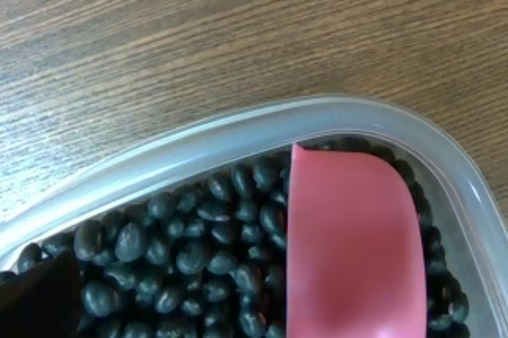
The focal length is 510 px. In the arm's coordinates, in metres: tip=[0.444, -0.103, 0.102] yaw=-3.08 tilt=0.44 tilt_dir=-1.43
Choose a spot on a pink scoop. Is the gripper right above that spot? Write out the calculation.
Pink scoop: pixel (356, 257)
Going straight down, the gripper lands at: (333, 234)
Gap right in the picture ≈ 0.006 m
Gap up in the picture ≈ -0.005 m
Picture right, in the arm's axes = (cos(yaw), sin(yaw)) = (cos(-3.08), sin(-3.08)) = (-0.998, -0.062)
Picture up, in the arm's axes = (-sin(yaw), cos(yaw)) = (0.062, -0.998)
Move = gap right * picture right + gap up * picture up = 0.006 * (-0.998, -0.062) + (-0.005) * (0.062, -0.998) = (-0.006, 0.005) m
Target = tip + move = (0.444, -0.103) + (-0.006, 0.005) = (0.438, -0.098) m
Distance to move = sqrt((-0.006)^2 + 0.005^2) = 0.008 m
Lined up (within 0.02 m)? 0.008 < 0.02, so yes
